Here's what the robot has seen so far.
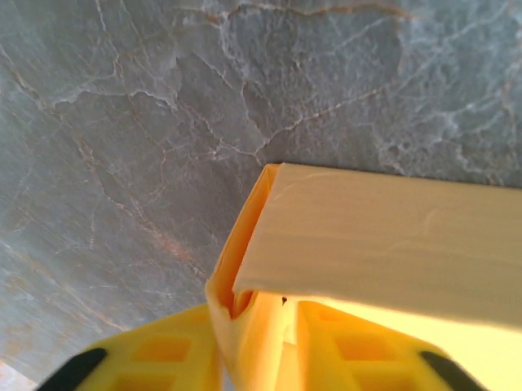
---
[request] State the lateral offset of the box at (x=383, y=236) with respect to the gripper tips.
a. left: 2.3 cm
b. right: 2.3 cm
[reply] b
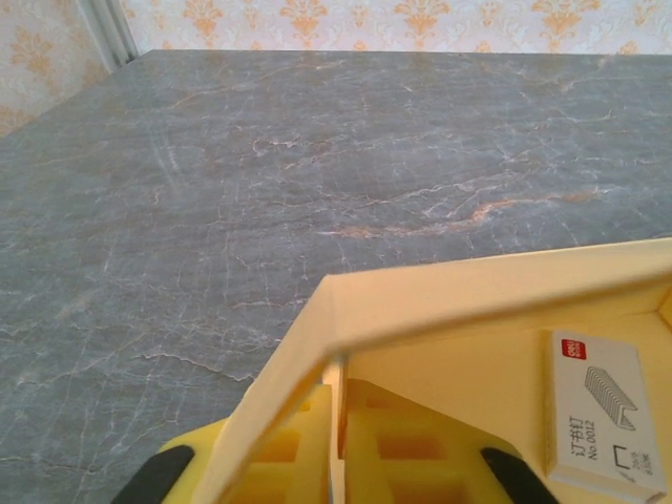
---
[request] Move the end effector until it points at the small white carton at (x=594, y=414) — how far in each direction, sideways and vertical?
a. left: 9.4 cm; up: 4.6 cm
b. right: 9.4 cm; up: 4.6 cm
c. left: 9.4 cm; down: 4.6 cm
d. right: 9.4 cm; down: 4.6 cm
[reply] d
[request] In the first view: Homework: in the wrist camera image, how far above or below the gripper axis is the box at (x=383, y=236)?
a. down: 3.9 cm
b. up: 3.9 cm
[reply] b
